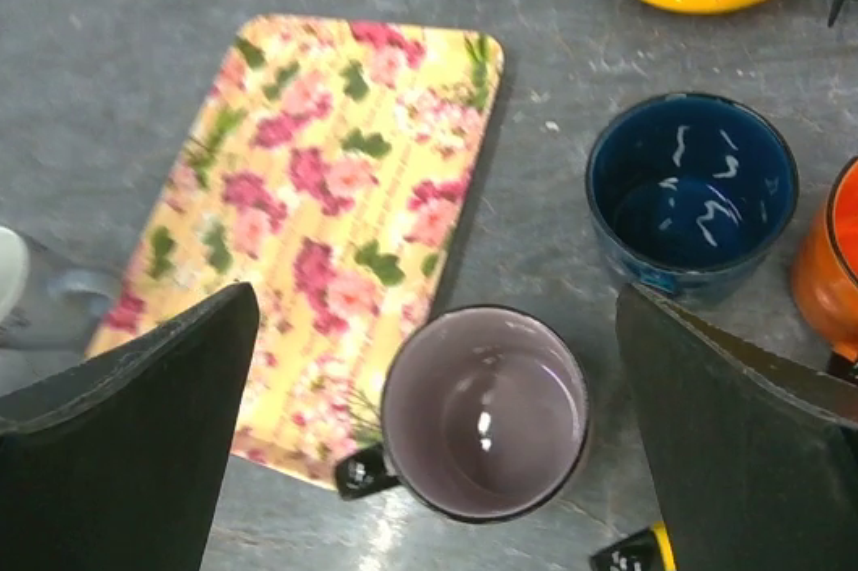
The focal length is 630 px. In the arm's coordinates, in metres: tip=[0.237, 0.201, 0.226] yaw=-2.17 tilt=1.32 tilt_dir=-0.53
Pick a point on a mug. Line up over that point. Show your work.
Mug: at (484, 392)
Going straight down, the gripper lands at: (550, 414)
Offset right in the image: about -0.035 m
Offset up in the image: about 0.014 m
Image right, in the arm's axes = (cos(yaw), sin(yaw)) = (cos(-2.17), sin(-2.17)) = (-0.564, -0.826)
Image up, in the arm's axes = (-sin(yaw), cos(yaw)) = (0.826, -0.564)
Move = offset right * image right + offset up * image up = -0.035 * (-0.564, -0.826) + 0.014 * (0.826, -0.564) = (0.031, 0.021) m
Target = tip + move = (0.237, 0.201) + (0.031, 0.021) = (0.268, 0.222) m
Length of the move = sqrt(0.031^2 + 0.021^2) = 0.037 m
Already lined up (within 0.02 m)? 0.037 >= 0.02, so no
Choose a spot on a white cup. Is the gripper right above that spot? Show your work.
White cup: at (5, 291)
Going straight down, the gripper lands at: (550, 414)
Offset right in the image: about -0.313 m
Offset up in the image: about 0.076 m
Image right, in the arm's axes = (cos(yaw), sin(yaw)) = (cos(-2.17), sin(-2.17)) = (-0.564, -0.826)
Image up, in the arm's axes = (-sin(yaw), cos(yaw)) = (0.826, -0.564)
Move = offset right * image right + offset up * image up = -0.313 * (-0.564, -0.826) + 0.076 * (0.826, -0.564) = (0.239, 0.216) m
Target = tip + move = (0.237, 0.201) + (0.239, 0.216) = (0.476, 0.417) m
Length of the move = sqrt(0.239^2 + 0.216^2) = 0.322 m
Lined up (within 0.02 m)? 0.322 >= 0.02, so no
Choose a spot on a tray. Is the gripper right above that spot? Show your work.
Tray: at (314, 190)
Going straight down, the gripper lands at: (550, 414)
Offset right in the image: about -0.143 m
Offset up in the image: about 0.149 m
Image right, in the arm's axes = (cos(yaw), sin(yaw)) = (cos(-2.17), sin(-2.17)) = (-0.564, -0.826)
Image up, in the arm's axes = (-sin(yaw), cos(yaw)) = (0.826, -0.564)
Move = offset right * image right + offset up * image up = -0.143 * (-0.564, -0.826) + 0.149 * (0.826, -0.564) = (0.204, 0.034) m
Target = tip + move = (0.237, 0.201) + (0.204, 0.034) = (0.441, 0.235) m
Length of the move = sqrt(0.204^2 + 0.034^2) = 0.207 m
Lined up (within 0.02 m)? 0.207 >= 0.02, so no
